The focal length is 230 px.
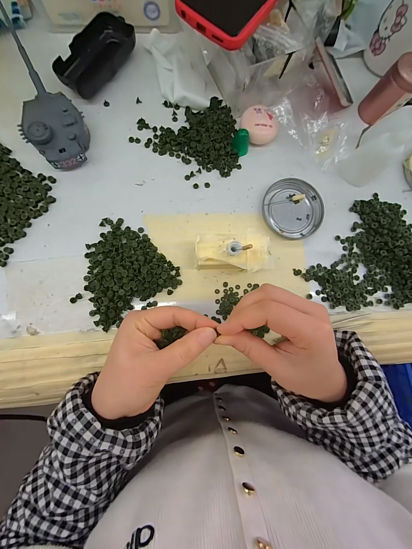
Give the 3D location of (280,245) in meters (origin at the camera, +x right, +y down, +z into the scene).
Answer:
(0.095, -0.038, 0.296)

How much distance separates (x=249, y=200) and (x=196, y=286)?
132mm

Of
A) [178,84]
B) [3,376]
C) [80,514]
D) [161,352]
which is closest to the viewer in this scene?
[161,352]

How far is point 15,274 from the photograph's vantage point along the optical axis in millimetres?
264

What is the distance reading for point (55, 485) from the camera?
20.8 cm

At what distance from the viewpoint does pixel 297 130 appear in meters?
0.307

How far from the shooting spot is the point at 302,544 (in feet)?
0.514

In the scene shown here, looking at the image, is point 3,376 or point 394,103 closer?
point 3,376

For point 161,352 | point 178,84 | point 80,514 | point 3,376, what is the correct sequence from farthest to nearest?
point 178,84 → point 3,376 → point 80,514 → point 161,352

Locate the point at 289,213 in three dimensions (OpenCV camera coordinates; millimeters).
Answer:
(110, -81, 303)

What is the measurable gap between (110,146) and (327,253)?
30.9cm

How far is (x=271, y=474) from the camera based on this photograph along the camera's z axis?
0.651ft

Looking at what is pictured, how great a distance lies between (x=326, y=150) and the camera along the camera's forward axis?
12.34 inches

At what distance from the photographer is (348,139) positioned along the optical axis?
1.036 feet

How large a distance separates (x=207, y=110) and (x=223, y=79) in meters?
0.044

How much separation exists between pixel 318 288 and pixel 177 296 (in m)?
0.179

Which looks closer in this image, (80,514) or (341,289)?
(80,514)

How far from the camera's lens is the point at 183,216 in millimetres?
291

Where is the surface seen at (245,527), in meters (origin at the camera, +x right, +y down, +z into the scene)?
(0.028, 0.179, 0.163)

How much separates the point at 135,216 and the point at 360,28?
0.408 meters

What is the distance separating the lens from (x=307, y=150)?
0.316m

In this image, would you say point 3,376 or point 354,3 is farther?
point 354,3

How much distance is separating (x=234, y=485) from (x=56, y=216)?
0.328m
